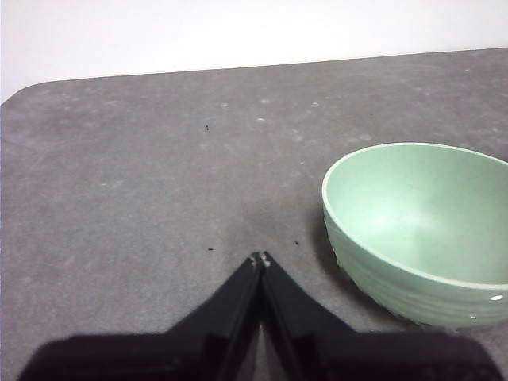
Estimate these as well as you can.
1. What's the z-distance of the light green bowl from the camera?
About 29.7 centimeters
